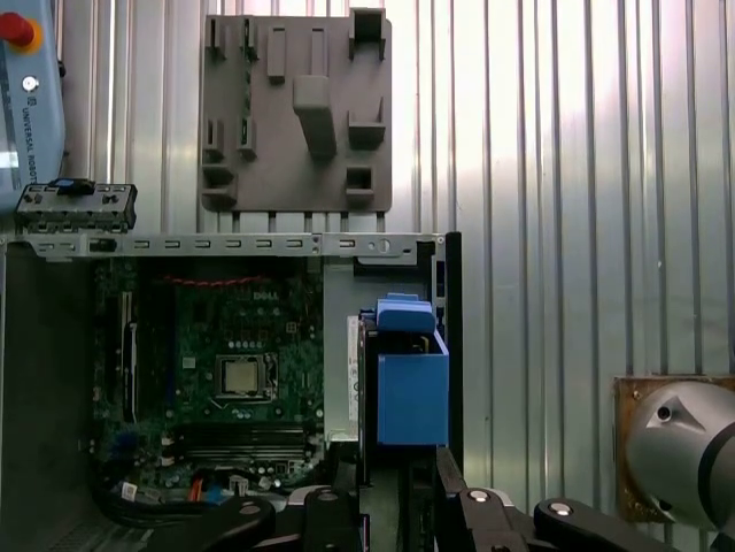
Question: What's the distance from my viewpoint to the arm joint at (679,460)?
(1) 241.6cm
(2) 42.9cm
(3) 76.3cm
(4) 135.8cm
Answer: 2

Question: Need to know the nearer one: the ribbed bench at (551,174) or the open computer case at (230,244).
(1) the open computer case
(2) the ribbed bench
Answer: 1

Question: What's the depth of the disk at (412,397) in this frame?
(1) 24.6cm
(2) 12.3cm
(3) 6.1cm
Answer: 2

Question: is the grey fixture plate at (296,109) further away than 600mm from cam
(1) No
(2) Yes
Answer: 1

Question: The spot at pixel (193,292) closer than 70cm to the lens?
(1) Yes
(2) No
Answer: 1

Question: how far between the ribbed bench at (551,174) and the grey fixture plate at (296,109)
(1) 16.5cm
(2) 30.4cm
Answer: 2

